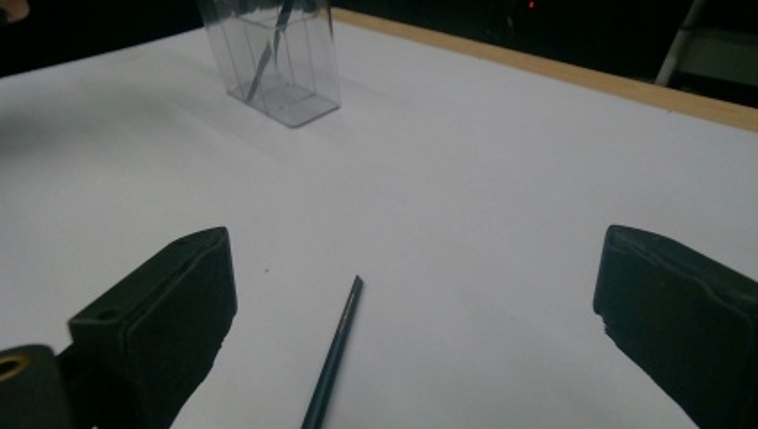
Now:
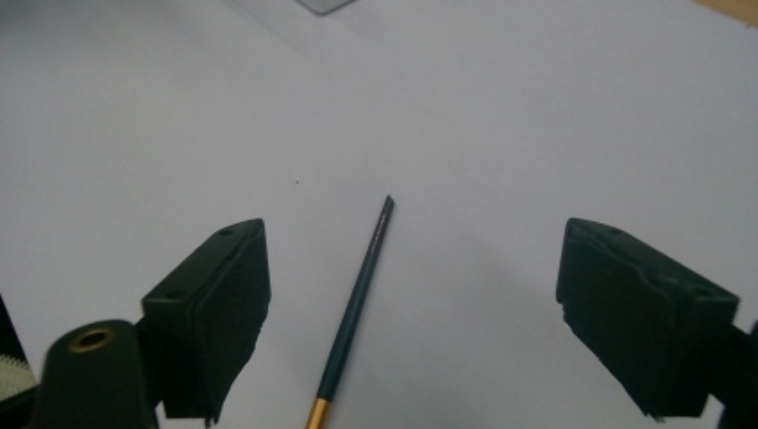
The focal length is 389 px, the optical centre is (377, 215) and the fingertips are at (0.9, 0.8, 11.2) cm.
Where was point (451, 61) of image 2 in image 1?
[415, 158]
